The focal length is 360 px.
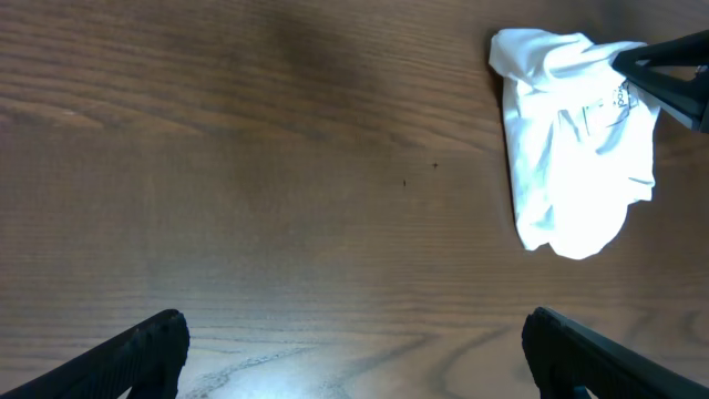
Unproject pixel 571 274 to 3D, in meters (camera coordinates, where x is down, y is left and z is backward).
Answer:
(0.080, -0.232, -0.388)

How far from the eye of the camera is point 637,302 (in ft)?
1.343

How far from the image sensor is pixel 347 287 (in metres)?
0.320

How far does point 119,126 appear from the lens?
28.4cm

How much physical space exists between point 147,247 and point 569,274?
16.20 inches

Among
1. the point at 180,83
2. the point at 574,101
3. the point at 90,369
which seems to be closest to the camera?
the point at 90,369

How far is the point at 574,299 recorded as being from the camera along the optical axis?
1.266 ft

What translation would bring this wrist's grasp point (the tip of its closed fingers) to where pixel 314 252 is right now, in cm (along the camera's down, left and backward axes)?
(1.1, 3.7, -22.1)

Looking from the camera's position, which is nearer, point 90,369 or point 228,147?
point 90,369

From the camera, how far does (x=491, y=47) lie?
391mm

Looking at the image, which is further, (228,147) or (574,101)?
(574,101)

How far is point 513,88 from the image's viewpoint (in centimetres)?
36.1

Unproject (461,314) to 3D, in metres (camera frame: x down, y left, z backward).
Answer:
(0.110, -0.101, -0.348)

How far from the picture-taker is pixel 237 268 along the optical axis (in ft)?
0.975

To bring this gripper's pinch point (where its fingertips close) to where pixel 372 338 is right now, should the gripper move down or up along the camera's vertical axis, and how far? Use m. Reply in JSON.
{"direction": "down", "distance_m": 0.090}

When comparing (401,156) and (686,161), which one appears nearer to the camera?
(401,156)

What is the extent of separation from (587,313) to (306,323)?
1.005 feet

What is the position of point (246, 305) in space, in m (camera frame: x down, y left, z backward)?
(0.086, 0.091, -0.296)

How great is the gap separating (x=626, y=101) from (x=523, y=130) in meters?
0.089

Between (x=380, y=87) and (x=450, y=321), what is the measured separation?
0.236 metres

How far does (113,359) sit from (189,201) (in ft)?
0.803

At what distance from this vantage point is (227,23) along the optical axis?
1.040 ft

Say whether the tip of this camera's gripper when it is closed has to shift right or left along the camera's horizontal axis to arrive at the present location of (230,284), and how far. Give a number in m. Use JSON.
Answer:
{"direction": "left", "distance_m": 0.103}

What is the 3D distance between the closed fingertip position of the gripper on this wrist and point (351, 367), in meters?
0.245

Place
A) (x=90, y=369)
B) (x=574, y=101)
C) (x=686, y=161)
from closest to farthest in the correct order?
(x=90, y=369), (x=574, y=101), (x=686, y=161)

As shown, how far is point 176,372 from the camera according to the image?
91 millimetres

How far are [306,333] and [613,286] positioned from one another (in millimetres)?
346
